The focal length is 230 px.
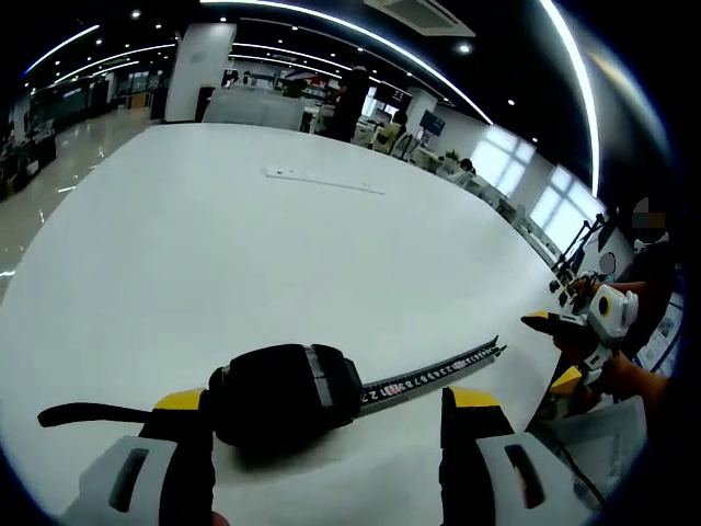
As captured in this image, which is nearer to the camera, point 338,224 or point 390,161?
point 338,224

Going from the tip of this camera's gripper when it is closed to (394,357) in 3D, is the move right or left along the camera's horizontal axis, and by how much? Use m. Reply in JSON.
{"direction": "right", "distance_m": 0.052}

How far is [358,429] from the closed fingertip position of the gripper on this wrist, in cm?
7.1

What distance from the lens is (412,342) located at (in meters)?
0.236

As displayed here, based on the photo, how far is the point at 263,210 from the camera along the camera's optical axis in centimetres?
31.8

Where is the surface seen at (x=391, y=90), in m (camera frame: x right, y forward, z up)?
(0.796, 2.610, 2.827)

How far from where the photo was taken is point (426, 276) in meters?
0.344

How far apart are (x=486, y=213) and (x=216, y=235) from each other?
1.379 metres

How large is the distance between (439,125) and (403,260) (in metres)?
4.275

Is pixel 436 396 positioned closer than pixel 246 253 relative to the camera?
Yes

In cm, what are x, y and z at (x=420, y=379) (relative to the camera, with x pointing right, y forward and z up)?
(7.6, 19.5, -9.7)

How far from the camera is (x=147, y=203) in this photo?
24.2 cm

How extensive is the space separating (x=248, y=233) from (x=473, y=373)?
0.328 meters

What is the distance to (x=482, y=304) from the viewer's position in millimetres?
353

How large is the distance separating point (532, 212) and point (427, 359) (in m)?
5.658

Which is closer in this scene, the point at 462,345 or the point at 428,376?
the point at 428,376

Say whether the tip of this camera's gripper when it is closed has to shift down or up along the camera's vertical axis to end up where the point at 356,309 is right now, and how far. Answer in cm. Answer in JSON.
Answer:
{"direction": "up", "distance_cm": 2.4}

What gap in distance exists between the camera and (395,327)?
245 millimetres

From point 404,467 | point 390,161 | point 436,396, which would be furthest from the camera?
point 390,161

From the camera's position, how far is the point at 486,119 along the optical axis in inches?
159.11

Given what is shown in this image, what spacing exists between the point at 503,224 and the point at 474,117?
5.625 metres

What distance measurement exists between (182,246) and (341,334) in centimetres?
19.9

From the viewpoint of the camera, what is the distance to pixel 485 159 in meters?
4.468

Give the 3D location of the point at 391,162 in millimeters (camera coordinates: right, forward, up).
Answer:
(244, 967, 531)

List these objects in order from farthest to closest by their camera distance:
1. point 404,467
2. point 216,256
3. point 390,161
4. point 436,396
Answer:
point 390,161 > point 216,256 > point 436,396 > point 404,467

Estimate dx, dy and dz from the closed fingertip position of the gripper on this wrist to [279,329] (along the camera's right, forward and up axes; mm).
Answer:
(-55, 80, 13)

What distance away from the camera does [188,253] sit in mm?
214
